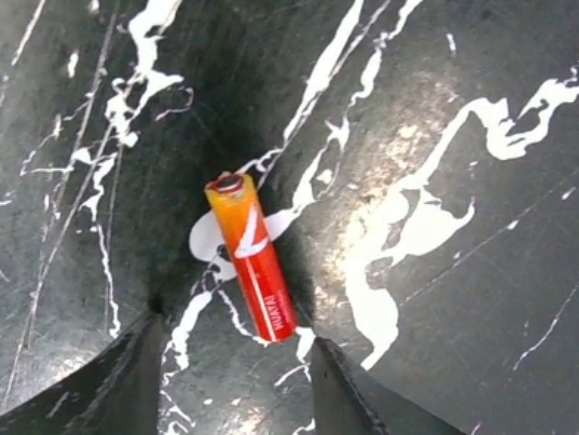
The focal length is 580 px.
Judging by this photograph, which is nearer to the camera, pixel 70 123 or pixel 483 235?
pixel 70 123

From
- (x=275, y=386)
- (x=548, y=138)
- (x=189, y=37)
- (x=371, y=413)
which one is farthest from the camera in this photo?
(x=275, y=386)

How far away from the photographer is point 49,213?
131 millimetres

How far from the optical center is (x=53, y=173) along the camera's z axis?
12.8cm

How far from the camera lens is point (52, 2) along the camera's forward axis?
114 mm

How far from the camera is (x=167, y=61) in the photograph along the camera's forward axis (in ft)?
0.40

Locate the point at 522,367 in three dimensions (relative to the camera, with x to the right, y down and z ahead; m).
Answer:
(0.069, 0.045, 0.173)

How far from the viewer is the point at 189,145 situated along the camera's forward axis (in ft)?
0.43

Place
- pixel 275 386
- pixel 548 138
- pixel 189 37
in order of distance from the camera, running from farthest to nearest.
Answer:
pixel 275 386 → pixel 548 138 → pixel 189 37

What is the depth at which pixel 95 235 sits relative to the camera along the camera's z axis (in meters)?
0.14

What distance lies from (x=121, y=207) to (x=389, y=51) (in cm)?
6.8

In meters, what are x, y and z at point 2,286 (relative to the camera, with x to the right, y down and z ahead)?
(-0.071, 0.017, 0.137)

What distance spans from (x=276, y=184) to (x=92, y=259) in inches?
1.91

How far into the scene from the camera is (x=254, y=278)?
5.36 inches

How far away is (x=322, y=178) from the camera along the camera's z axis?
0.14 meters

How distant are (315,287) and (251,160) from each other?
39 mm

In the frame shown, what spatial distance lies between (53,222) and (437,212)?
0.304 ft

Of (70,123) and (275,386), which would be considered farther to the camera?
(275,386)

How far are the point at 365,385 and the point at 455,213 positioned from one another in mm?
58

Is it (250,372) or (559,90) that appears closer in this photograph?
(559,90)

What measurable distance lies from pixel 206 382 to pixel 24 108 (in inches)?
3.37

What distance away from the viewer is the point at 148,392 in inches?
4.28

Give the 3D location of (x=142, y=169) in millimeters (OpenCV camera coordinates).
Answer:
(-33, -11, 130)
